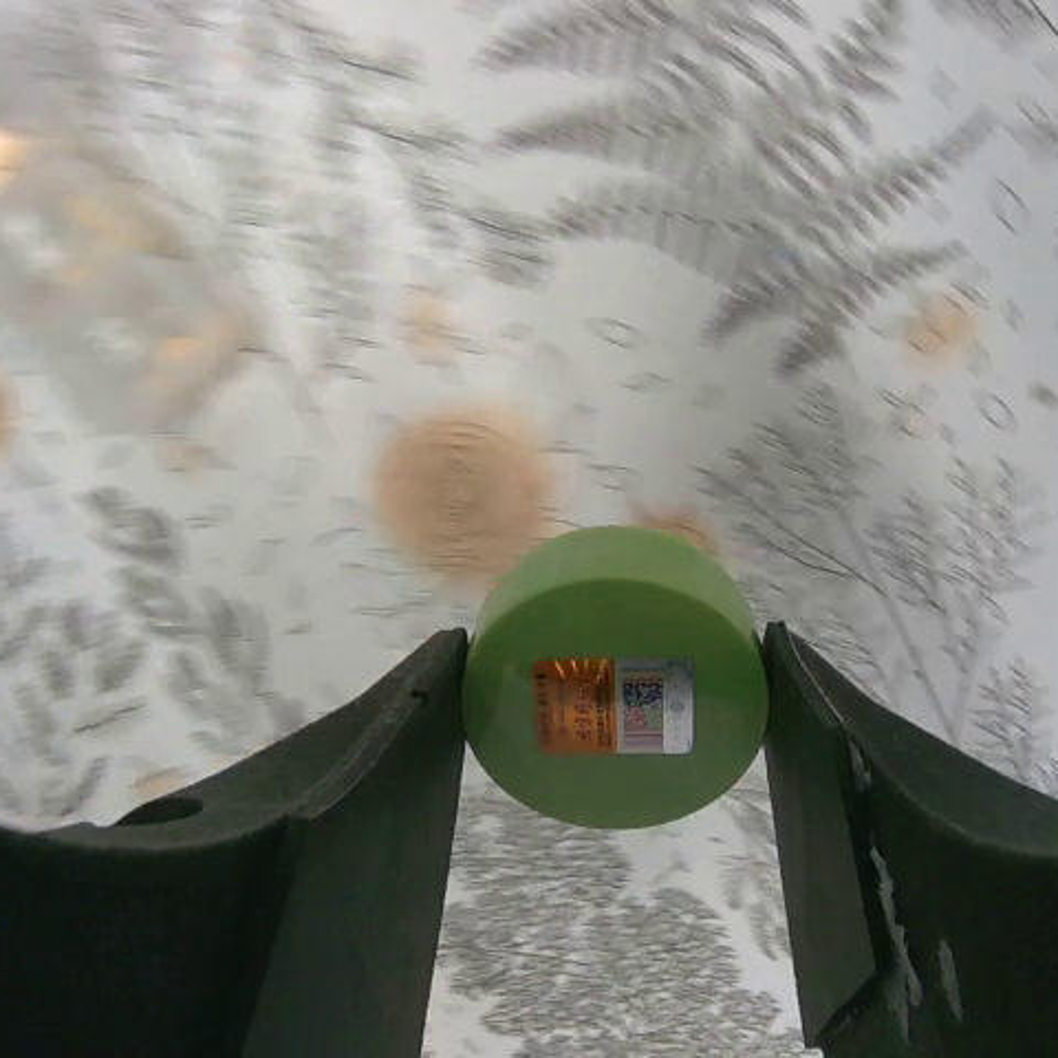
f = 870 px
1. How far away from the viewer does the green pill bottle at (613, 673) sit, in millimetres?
~132 millimetres
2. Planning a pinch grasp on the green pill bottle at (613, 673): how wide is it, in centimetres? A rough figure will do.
~5 centimetres
